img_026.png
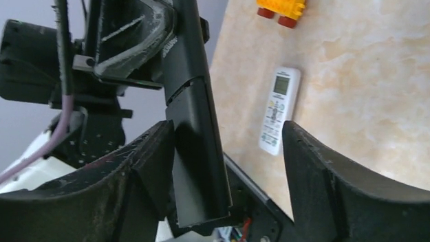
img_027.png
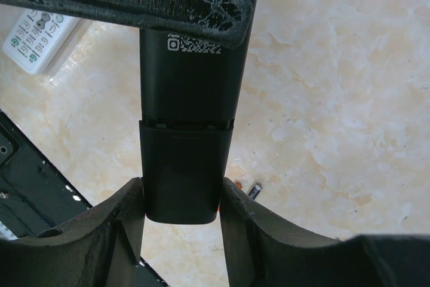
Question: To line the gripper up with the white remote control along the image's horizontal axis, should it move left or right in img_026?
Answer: Right.

